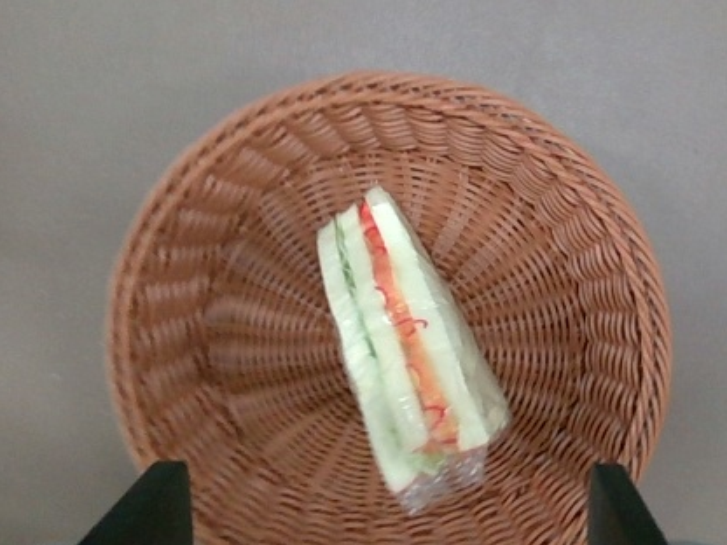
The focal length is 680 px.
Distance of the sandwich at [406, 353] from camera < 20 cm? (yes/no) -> No.
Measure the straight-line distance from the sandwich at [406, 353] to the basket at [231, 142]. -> It comes to 13.6 cm.
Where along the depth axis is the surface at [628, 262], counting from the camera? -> Roughly 31.9 cm.
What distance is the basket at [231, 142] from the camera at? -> Its depth is about 33.9 cm.
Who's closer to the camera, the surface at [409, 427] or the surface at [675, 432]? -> The surface at [409, 427] sits closer.
